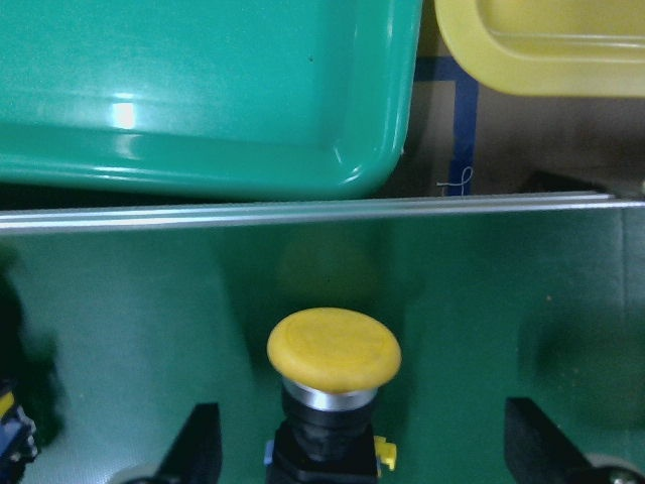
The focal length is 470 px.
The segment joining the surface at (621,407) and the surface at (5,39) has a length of 0.27 metres.
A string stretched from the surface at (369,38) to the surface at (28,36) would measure 0.14 metres.
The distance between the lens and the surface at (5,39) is 0.19 metres.
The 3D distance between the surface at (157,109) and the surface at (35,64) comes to 0.05 metres.
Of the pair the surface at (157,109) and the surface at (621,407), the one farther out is the surface at (157,109).
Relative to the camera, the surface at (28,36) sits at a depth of 0.19 metres.
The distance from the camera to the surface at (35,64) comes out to 0.19 metres.
